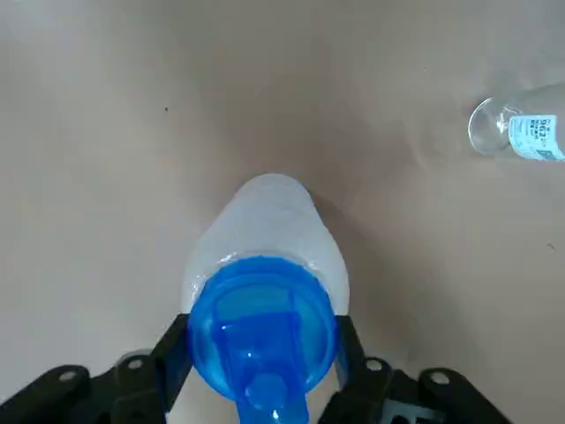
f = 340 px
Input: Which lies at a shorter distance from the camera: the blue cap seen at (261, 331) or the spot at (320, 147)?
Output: The blue cap seen at (261, 331) is closest.
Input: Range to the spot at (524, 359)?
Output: Its depth is about 41.9 cm.
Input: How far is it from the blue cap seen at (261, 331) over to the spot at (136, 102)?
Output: I get 30.3 cm.
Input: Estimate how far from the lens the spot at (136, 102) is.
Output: It's about 34.5 cm away.
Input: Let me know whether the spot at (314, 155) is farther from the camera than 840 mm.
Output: Nope
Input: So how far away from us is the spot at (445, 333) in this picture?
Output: 40.9 cm or so.
